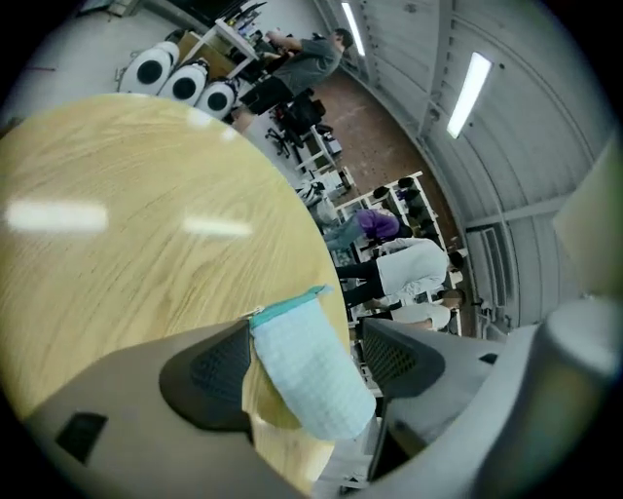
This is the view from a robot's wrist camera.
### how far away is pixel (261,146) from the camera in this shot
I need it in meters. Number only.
1.9

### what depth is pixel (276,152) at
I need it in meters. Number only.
2.4

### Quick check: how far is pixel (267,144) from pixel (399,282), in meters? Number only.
2.7

